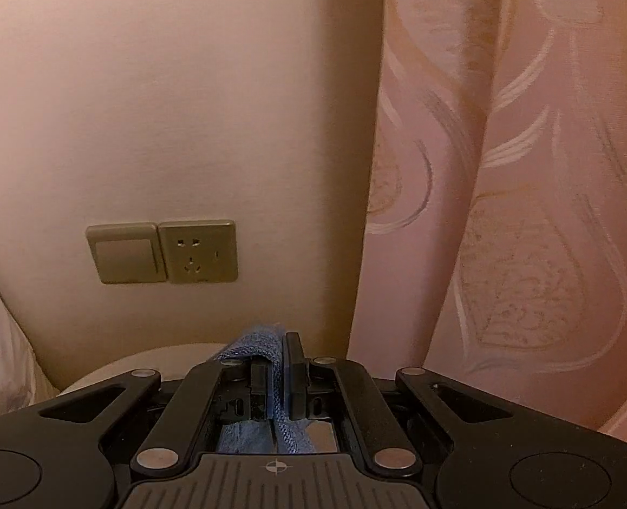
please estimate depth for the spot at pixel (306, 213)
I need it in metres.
0.441m
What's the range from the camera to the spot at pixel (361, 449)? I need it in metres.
0.062m
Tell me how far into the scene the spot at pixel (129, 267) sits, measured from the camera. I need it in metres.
0.430m
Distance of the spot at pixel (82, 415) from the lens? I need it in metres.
0.069m
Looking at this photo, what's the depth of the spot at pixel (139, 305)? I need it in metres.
0.468m
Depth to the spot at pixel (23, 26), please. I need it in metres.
0.245m
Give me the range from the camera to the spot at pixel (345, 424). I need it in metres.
0.071m
